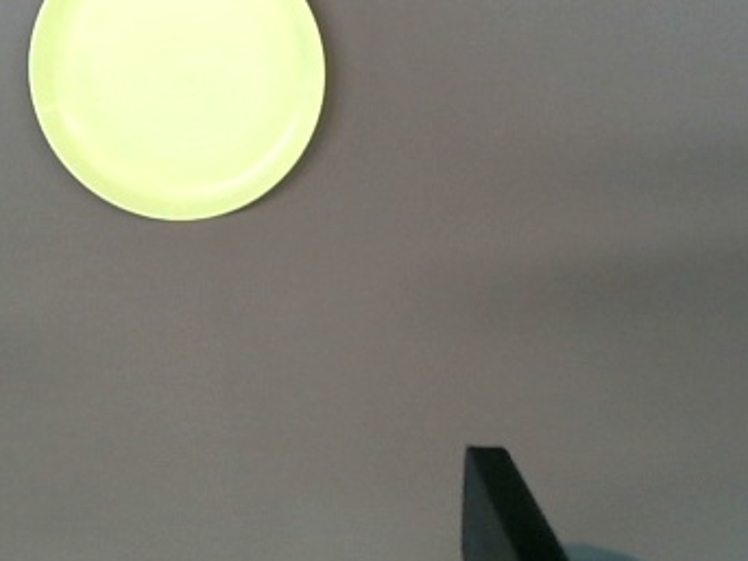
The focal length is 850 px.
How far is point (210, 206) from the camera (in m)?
0.547
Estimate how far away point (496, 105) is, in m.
0.536
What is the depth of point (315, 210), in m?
0.556
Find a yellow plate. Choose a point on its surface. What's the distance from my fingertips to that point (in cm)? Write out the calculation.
Where the fingertips would meet: at (224, 468), depth: about 16.4 cm
Yellow plate: at (175, 57), depth: about 53.8 cm
Ahead = object depth - fingertip depth = 53.8 - 16.4 = 37.4 cm
Right of the fingertips: about -5.6 cm
Down from the fingertips: about -12.5 cm
Distance = sqrt(ahead^2 + right^2 + down^2) = sqrt(37.4^2 + (-5.6)^2 + (-12.5)^2) = 39.8 cm
